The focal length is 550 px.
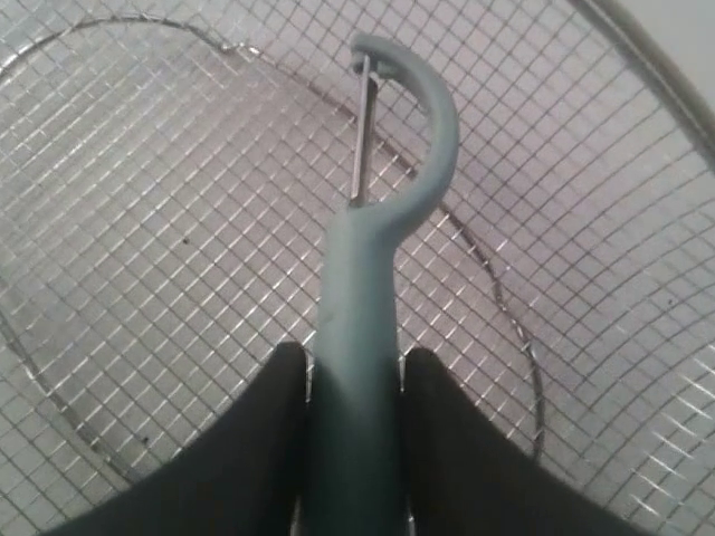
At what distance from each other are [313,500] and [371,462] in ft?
0.037

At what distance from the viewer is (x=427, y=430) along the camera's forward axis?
85 mm

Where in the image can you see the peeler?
(363, 314)

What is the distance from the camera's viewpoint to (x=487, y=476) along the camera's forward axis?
0.068m

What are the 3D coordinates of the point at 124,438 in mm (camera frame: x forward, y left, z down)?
(164, 68, 58)

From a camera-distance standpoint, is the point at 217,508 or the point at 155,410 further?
the point at 155,410

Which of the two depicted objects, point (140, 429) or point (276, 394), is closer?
point (276, 394)

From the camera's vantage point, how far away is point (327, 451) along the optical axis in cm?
9.4

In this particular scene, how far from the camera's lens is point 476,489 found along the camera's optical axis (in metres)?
0.065

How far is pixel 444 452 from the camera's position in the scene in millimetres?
76

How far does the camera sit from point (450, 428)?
8.1cm

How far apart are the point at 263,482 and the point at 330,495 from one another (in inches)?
0.56

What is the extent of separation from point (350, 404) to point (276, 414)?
0.013 meters

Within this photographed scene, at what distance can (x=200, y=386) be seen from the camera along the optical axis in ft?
0.556

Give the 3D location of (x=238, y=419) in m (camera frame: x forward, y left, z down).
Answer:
(0.091, 0.019, 0.029)

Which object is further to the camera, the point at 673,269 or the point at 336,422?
the point at 673,269

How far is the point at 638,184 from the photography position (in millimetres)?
187
